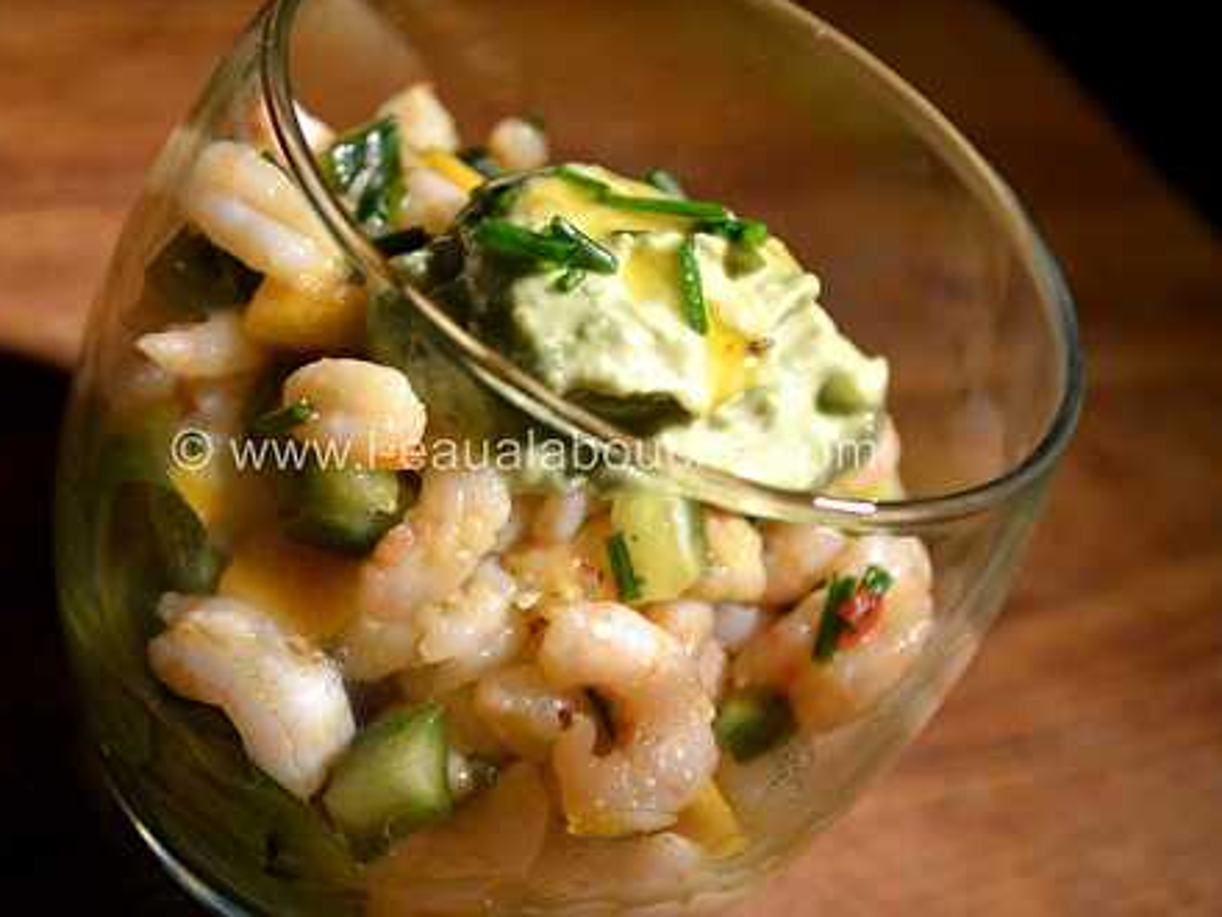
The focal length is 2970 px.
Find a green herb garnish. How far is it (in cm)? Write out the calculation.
Position in the image: (645, 198)
Endpoints: (556, 173), (731, 218)
Apparent span = sqrt((731 - 556)^2 + (218 - 173)^2) = 181 px
True span: about 1.9 cm
Depth = focal length * true span / apparent span = 2970 * 1.9 / 181 = 31.2 cm
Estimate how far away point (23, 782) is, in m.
0.31
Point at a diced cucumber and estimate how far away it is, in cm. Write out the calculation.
Position in the image: (392, 779)
Endpoints: (351, 843), (440, 707)
Apparent span = sqrt((440 - 351)^2 + (843 - 707)^2) = 163 px
True span: about 1.5 cm
Depth = focal length * true span / apparent span = 2970 * 1.5 / 163 = 27.3 cm
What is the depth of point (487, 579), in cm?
27.0
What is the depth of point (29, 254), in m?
0.38
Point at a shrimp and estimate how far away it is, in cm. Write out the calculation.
Position in the image: (640, 721)
Endpoints: (604, 604), (648, 829)
Apparent span = sqrt((648 - 604)^2 + (829 - 604)^2) = 229 px
True span: about 2.1 cm
Depth = focal length * true span / apparent span = 2970 * 2.1 / 229 = 27.2 cm
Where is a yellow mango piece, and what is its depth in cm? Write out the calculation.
Position in the image: (293, 582)
Endpoints: (234, 554), (351, 609)
Apparent span = sqrt((351 - 234)^2 + (609 - 554)^2) = 129 px
True span: about 1.2 cm
Depth = focal length * true span / apparent span = 2970 * 1.2 / 129 = 27.6 cm
